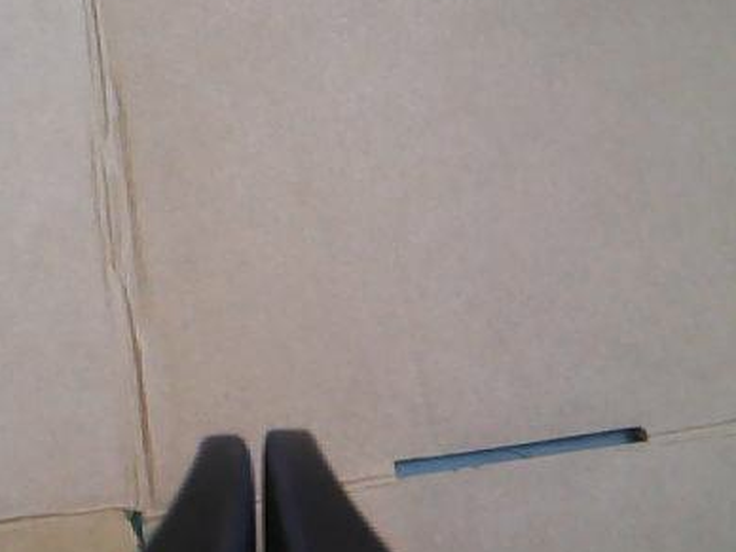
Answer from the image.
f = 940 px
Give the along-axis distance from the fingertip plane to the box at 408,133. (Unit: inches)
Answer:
5.8
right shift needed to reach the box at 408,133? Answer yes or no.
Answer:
yes
